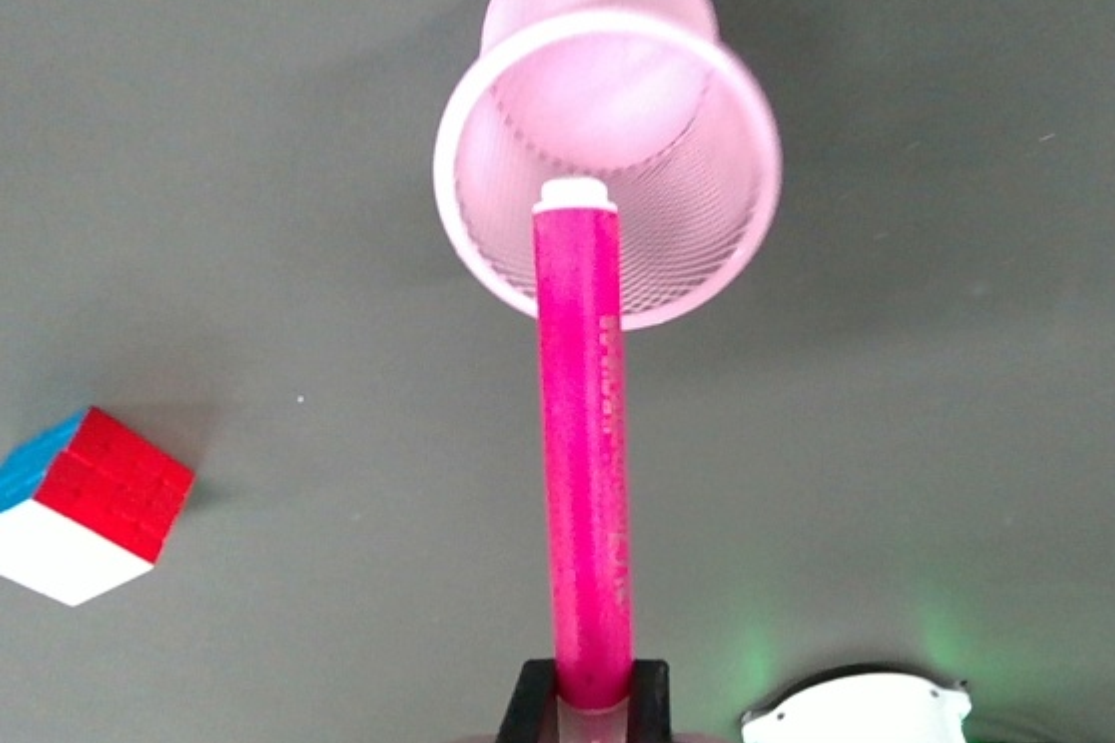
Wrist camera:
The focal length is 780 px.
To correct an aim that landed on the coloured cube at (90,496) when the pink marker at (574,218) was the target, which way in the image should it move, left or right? Right.
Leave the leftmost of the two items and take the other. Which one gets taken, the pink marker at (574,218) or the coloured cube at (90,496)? The pink marker.
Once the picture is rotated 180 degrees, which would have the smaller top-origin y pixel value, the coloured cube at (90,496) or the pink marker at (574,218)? The coloured cube.
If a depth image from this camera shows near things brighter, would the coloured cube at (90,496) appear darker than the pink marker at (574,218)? Yes.
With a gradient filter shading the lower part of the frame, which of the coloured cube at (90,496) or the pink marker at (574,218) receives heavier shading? The coloured cube.
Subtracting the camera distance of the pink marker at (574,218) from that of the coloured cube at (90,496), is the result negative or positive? Positive.
